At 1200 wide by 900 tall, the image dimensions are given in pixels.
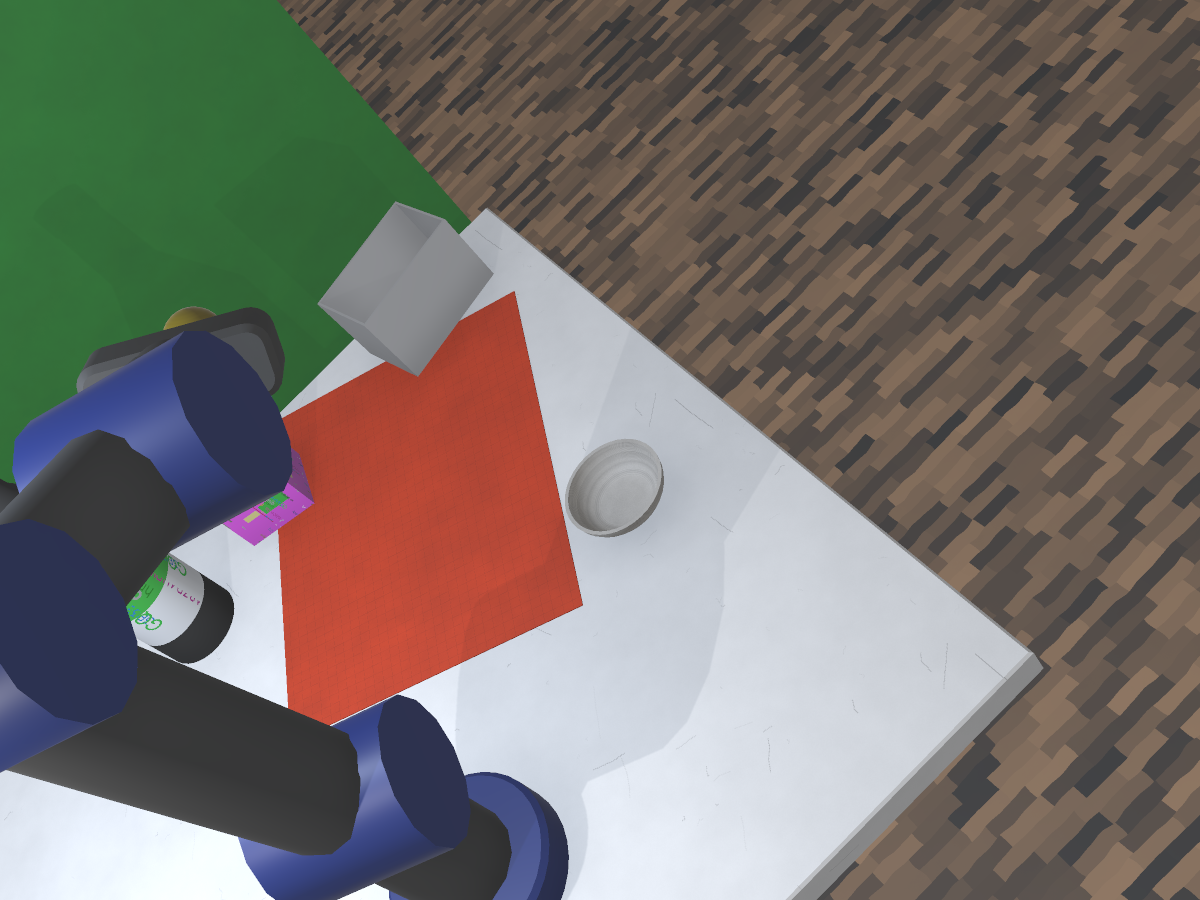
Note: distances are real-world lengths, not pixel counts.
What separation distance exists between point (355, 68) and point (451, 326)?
168.1 centimetres

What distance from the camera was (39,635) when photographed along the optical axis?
629mm

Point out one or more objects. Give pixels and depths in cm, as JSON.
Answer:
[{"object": "bin", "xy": [415, 294], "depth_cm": 129.4}]

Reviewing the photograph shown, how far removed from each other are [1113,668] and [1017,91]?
34.00 inches

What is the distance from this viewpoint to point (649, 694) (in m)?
1.03

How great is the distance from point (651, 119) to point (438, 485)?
1249 millimetres

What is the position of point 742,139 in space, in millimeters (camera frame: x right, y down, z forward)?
(218, -474, 2206)

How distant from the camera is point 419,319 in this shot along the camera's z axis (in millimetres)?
1307

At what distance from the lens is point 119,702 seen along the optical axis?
65.7cm

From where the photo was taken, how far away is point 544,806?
3.281 ft

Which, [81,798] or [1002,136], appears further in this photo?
[1002,136]

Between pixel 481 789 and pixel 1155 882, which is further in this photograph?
pixel 1155 882

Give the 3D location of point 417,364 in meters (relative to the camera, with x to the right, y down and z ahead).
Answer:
(-0.167, -0.078, 1.323)

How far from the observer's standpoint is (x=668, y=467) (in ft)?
3.71

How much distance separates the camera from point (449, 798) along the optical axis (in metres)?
0.90

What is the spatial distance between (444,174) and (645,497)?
153.3 cm

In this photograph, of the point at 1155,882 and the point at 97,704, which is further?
the point at 1155,882

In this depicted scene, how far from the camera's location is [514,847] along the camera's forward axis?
3.215 ft
